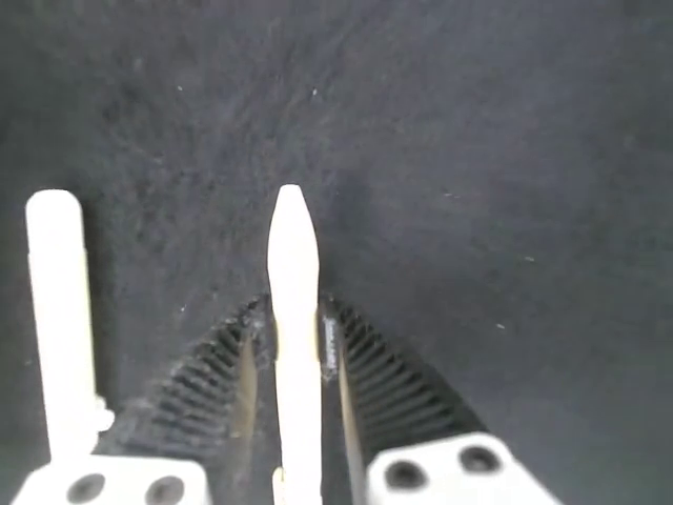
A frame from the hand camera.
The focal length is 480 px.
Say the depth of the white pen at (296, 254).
Approx. 12.5 centimeters
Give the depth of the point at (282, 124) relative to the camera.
Approx. 12.0 centimeters
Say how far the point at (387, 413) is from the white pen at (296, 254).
Approx. 5.0 centimeters
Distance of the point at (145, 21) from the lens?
Approx. 11.2 centimeters
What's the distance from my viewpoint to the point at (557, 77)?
Approx. 11.9 centimeters
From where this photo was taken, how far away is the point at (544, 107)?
Approx. 12.2 centimeters
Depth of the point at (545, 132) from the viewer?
Approx. 12.3 centimeters
